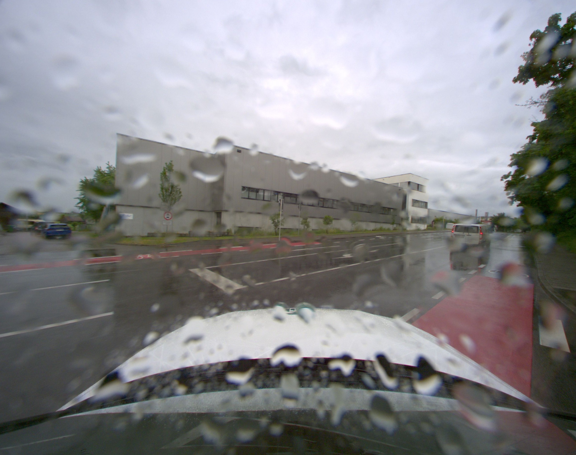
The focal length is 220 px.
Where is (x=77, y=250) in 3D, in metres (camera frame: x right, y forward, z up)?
(-11.84, 11.87, -1.33)

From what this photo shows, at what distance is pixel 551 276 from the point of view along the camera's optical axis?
266 inches

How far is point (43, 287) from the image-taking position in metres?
5.04

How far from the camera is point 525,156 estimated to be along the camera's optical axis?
12637 millimetres

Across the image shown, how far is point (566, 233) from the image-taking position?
68.5ft

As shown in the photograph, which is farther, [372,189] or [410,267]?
[372,189]

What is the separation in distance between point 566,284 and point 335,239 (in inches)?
567

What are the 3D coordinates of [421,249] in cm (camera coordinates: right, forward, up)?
(795, 1320, -143)

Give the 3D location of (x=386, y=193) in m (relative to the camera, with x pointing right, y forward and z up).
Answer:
(18.10, 41.39, 6.13)

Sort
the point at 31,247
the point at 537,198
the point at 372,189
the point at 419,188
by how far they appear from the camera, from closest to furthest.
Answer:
the point at 31,247
the point at 537,198
the point at 372,189
the point at 419,188

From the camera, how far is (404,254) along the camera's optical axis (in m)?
11.4

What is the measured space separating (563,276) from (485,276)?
84.7 inches

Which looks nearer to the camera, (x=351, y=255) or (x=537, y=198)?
(x=351, y=255)

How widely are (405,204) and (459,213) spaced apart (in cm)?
4666

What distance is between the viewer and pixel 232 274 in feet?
21.1

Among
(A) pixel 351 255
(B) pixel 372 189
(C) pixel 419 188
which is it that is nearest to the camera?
(A) pixel 351 255

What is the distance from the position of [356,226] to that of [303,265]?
28015 mm

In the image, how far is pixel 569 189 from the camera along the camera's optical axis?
1298cm

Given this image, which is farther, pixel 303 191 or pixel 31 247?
pixel 303 191

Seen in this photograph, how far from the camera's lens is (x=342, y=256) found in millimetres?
10339

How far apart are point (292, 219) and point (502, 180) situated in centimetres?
2312

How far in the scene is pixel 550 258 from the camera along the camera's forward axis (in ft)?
35.8

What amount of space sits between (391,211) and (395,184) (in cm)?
1113
